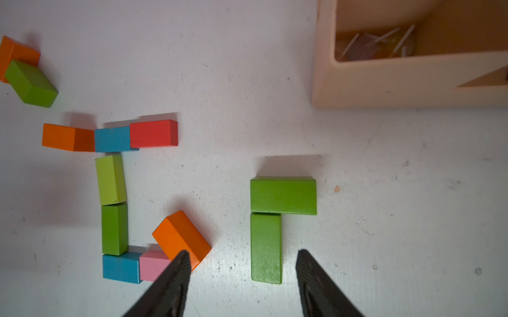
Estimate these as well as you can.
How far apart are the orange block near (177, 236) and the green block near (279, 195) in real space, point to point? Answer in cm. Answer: The distance is about 12 centimeters.
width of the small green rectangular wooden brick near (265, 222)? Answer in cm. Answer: I'd say 3 centimeters.
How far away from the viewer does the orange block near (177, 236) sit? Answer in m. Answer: About 0.19 meters from the camera.
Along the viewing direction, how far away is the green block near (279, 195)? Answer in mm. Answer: About 166 millimeters from the camera.
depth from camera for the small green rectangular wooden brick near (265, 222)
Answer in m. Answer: It's about 0.17 meters away.
